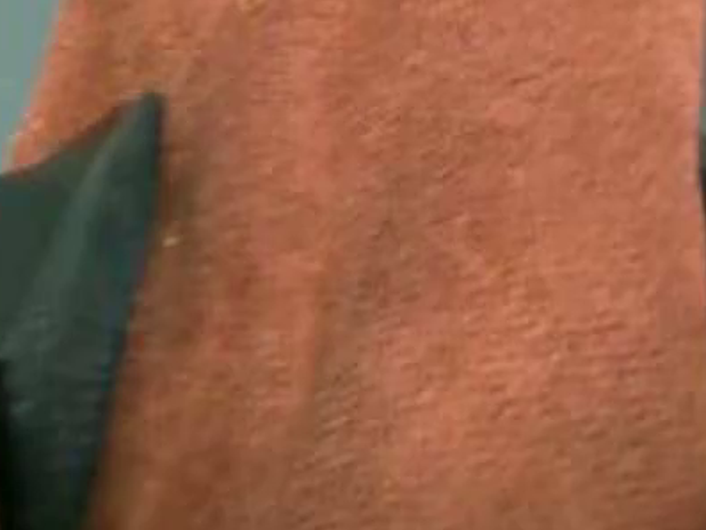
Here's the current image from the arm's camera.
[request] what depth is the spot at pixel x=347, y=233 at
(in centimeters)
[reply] 10.3
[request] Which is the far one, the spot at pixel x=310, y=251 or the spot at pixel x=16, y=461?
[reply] spot at pixel x=310, y=251
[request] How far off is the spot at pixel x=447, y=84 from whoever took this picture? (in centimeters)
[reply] 10.6
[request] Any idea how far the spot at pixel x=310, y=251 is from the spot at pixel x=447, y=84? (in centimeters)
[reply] 2.3
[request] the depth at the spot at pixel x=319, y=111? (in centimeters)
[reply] 10.9
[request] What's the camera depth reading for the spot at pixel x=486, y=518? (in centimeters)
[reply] 9.3
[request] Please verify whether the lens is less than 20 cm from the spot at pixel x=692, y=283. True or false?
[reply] true
